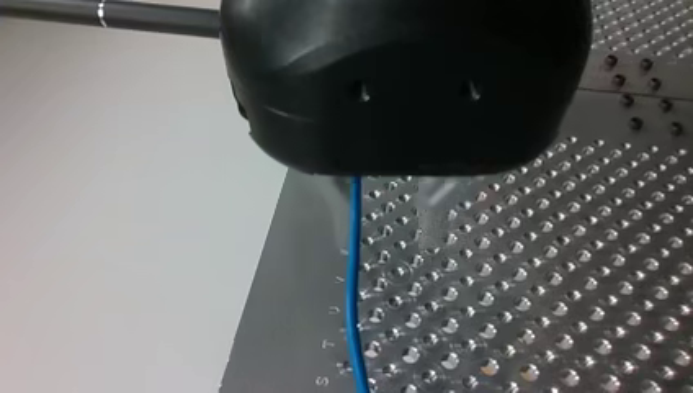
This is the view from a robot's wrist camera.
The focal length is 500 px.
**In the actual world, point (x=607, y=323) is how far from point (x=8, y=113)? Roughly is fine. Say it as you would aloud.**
Forty-seven centimetres.

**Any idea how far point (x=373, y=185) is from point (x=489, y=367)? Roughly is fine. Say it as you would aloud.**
Fourteen centimetres.

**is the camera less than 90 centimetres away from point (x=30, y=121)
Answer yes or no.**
Yes.

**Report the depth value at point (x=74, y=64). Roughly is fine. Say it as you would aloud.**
Forty-seven centimetres.

